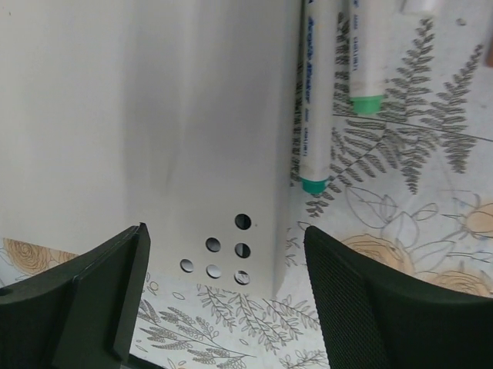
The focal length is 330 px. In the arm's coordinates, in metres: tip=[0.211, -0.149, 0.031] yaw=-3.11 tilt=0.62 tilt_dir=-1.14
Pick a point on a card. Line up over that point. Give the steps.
Card: pixel (55, 115)
Spot straight below the gripper: (227, 225)
Offset right in the picture ≈ -0.101 m
Offset up in the picture ≈ 0.046 m
Picture right, in the arm's axes = (cos(yaw), sin(yaw)) = (cos(-3.11), sin(-3.11)) = (-1.000, -0.032)
Picture up, in the arm's axes = (-sin(yaw), cos(yaw)) = (0.032, -1.000)
Move = offset right × picture right + offset up × picture up = -0.101 × (-1.000, -0.032) + 0.046 × (0.032, -1.000) = (0.102, -0.043) m
Goal = tip + move = (0.211, -0.149) + (0.102, -0.043) = (0.313, -0.192) m
Distance to move = √(0.102² + (-0.043)²) = 0.111 m
Already lined up (within 0.02 m)? 0.111 ≥ 0.02, so no
